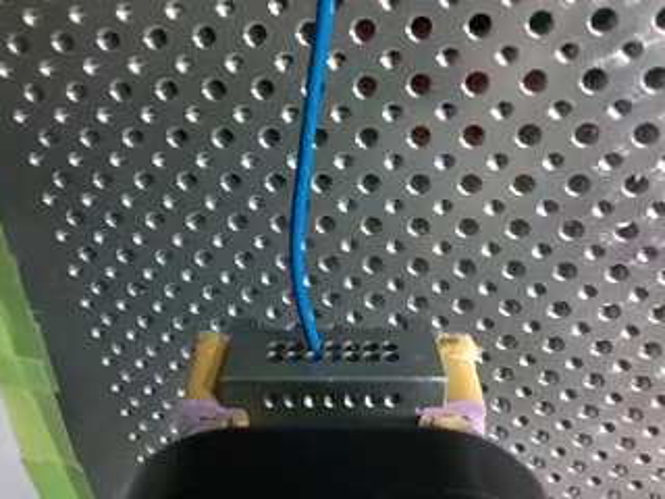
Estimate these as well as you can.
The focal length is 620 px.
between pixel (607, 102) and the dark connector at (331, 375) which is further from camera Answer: Pixel (607, 102).
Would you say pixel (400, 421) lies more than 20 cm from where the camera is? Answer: No.
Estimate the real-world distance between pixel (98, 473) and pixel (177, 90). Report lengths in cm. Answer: About 27.7 cm.
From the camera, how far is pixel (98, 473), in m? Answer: About 0.409 m.
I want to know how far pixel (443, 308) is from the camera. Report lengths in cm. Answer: About 28.6 cm.
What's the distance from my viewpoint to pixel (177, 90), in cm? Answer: About 25.5 cm.
